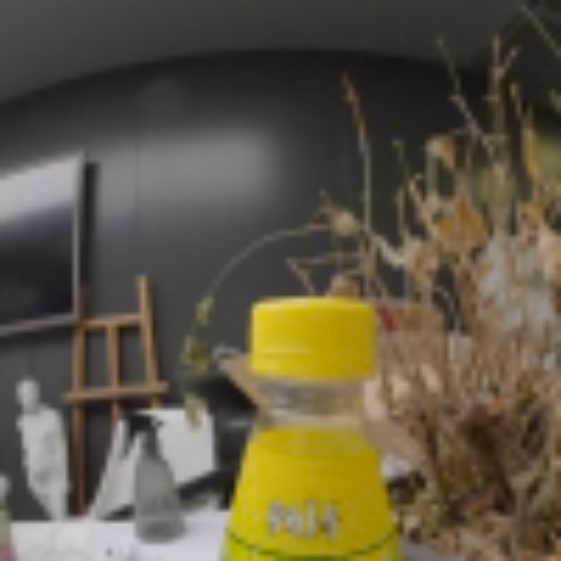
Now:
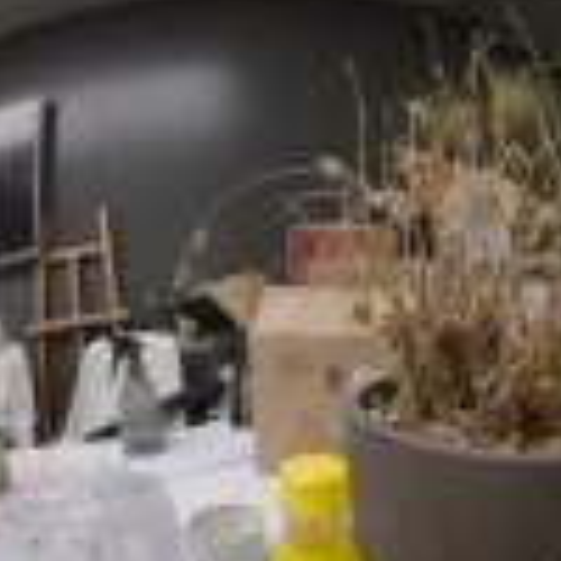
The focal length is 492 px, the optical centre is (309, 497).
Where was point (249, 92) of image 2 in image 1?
[288, 161]
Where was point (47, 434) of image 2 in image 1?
[80, 506]
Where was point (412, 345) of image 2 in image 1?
[435, 433]
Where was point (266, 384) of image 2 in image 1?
hidden
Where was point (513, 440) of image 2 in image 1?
[557, 552]
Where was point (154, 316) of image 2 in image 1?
[192, 392]
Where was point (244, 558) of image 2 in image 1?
out of view
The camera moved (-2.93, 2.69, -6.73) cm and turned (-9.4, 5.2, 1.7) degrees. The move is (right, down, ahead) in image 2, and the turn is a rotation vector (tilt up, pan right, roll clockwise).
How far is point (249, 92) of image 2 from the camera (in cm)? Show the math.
Same point in image 1: (288, 161)
Lens distortion: too large to triangulate
Depth by eye ~ 172.2 cm
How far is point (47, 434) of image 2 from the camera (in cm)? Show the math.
Same point in image 1: (80, 506)
Lens distortion: too large to triangulate
Depth by eye ~ 227.3 cm
